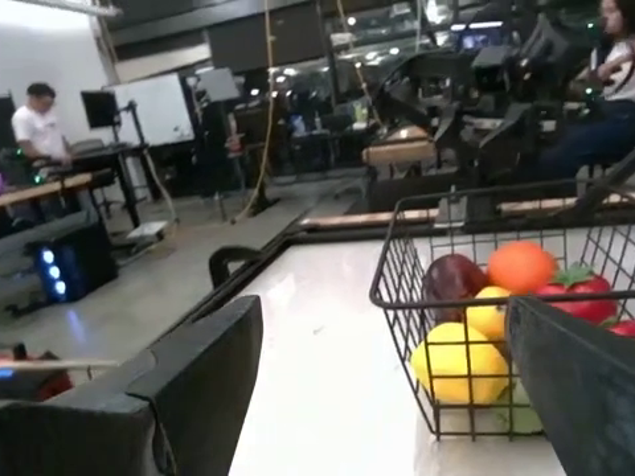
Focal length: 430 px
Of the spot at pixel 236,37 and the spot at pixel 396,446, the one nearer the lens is the spot at pixel 396,446.
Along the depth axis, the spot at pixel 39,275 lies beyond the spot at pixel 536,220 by 254.8 cm.
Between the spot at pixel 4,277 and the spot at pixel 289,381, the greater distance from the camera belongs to the spot at pixel 4,277.
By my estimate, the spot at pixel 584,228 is 64.4 cm from the camera.
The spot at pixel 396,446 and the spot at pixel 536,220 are 49.9 cm apart.
